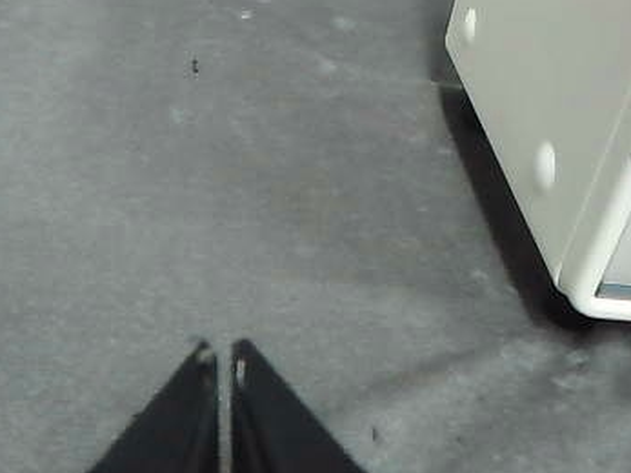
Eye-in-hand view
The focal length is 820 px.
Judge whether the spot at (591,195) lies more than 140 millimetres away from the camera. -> Yep.
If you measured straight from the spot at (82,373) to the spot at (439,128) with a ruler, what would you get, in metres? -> 0.234 metres.
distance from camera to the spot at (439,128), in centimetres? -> 42.6 centimetres.
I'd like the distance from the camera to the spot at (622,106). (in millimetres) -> 253 millimetres.
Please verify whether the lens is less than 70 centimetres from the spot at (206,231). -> Yep.
